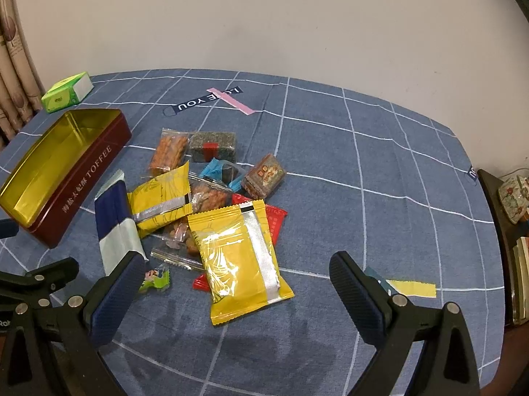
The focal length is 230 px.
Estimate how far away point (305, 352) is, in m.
0.153
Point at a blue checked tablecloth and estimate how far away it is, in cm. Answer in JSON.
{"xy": [365, 174], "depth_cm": 27.9}
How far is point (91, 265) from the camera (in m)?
0.207
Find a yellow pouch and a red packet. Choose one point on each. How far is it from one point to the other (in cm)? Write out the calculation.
Yellow pouch: at (238, 258), depth ~ 18.2 cm
Red packet: at (274, 221), depth ~ 23.1 cm
Offset across the image ~ 4.5 cm
Depth offset = 23.1 - 18.2 = 4.9 cm
Total distance = sqrt(offset across the image**2 + depth offset**2) = sqrt(4.5**2 + 4.9**2) = 6.7 cm
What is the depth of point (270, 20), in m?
0.374
